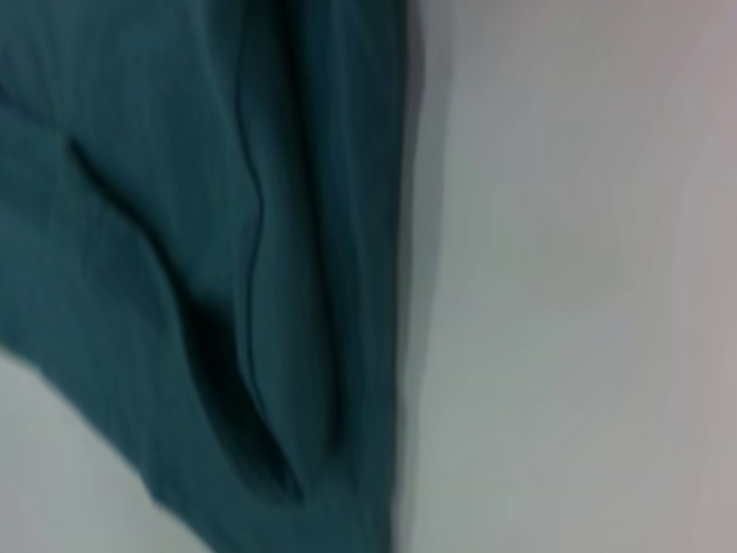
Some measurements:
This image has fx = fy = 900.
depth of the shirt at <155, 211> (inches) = 14.1
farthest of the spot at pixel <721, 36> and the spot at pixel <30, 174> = spot at pixel <30, 174>
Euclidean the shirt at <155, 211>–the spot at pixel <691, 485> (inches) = 8.9
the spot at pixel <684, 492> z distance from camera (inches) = 8.6
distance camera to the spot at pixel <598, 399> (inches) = 8.9
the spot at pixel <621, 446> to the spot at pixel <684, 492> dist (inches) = 0.7
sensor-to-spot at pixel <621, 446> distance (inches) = 9.0
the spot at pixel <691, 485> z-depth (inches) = 8.5
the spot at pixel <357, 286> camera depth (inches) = 10.7
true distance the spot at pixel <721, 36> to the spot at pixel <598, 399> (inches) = 3.7
